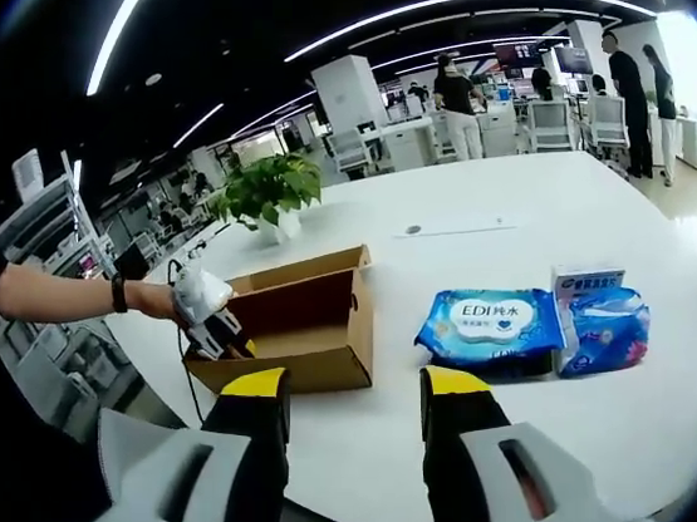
Say the depth of the spot at x=397, y=469. Report lengths in cm. Format: JSON Answer: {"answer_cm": 21.0}
Need depth of the spot at x=308, y=313 from the camera. Report lengths in cm. Format: JSON Answer: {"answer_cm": 46.6}
I'd like to know the distance between the spot at x=345, y=471 and the white tabletop at x=516, y=222. Report lengths in cm. Format: JSON Answer: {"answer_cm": 55.8}
I'd like the distance from the camera to the white tabletop at x=516, y=222. Report lengths in cm. Format: JSON Answer: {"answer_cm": 49.4}
Could you estimate how far the spot at x=529, y=351 is from the camera, in cm? Format: JSON Answer: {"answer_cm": 22.4}
which one closer to camera, the spot at x=353, y=156 or the spot at x=276, y=329? Format: JSON Answer: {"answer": "spot at x=276, y=329"}
